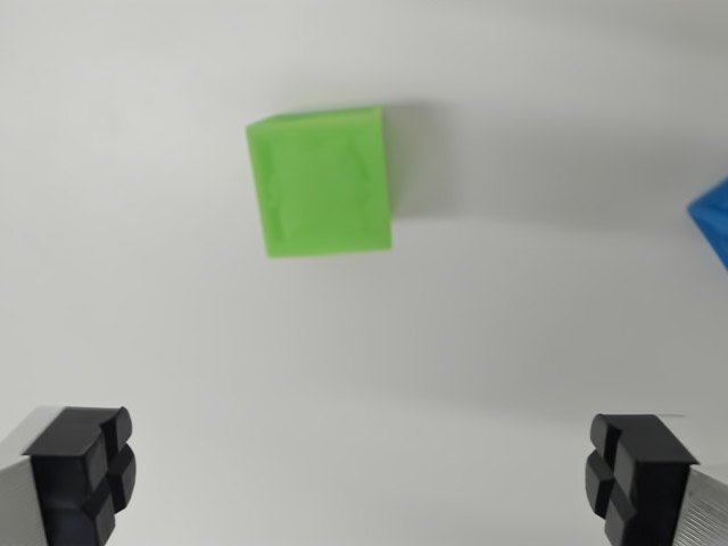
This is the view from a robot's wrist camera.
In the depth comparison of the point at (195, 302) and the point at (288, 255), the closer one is the point at (288, 255).
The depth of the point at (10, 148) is 11.0 inches.
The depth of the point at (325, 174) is 8.9 inches.
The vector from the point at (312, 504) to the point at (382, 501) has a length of 1.6 inches.
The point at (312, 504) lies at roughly 13.4 inches from the camera.
